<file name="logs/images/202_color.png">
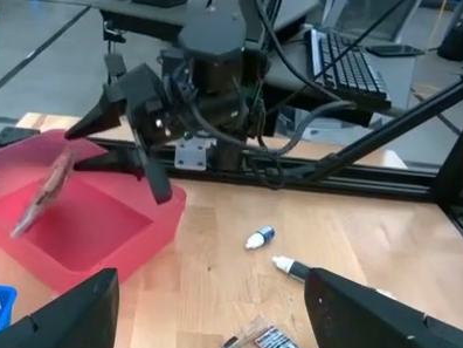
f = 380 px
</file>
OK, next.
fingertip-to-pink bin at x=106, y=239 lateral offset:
10.0 cm left
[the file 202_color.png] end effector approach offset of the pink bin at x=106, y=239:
34.3 cm
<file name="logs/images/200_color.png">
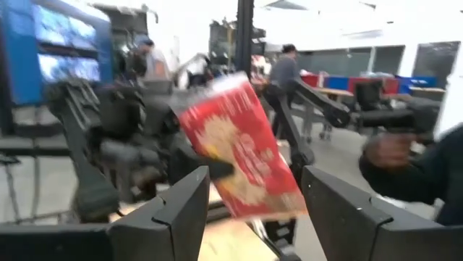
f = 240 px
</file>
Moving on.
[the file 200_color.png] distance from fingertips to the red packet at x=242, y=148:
15.1 cm
